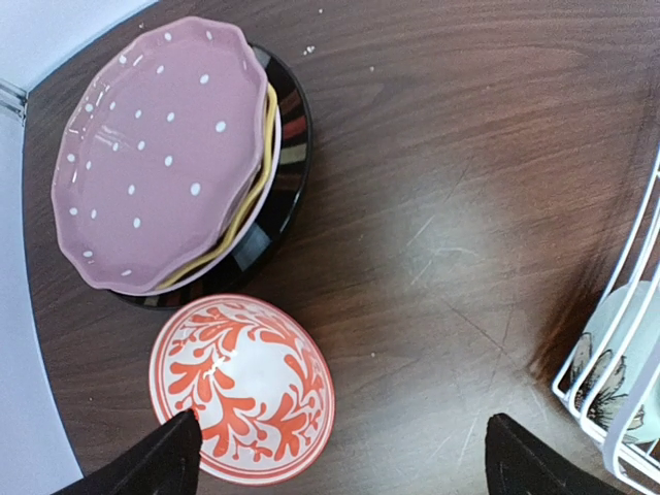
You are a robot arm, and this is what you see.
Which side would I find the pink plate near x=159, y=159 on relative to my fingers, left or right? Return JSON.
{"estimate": "left"}

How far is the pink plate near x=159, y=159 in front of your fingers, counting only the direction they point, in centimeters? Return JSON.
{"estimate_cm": 14.4}

